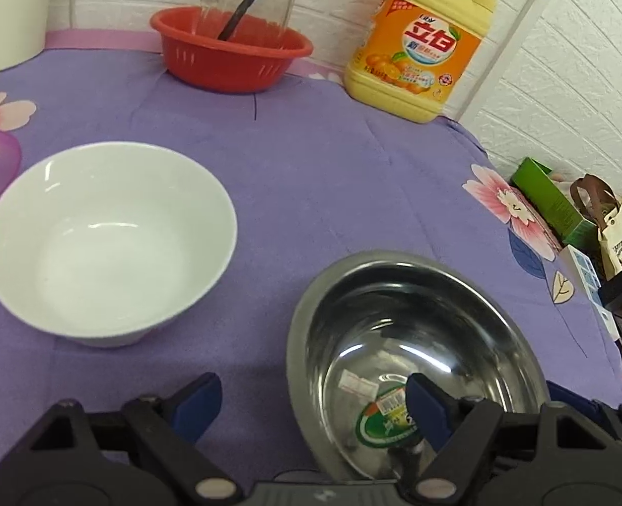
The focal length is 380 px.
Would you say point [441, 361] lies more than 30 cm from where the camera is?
No
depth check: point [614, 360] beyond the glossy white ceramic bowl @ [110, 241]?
Yes
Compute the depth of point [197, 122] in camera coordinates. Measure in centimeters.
30.3 cm
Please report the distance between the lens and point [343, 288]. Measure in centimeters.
16.5 cm
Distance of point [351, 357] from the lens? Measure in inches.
6.9 in
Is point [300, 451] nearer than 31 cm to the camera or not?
Yes
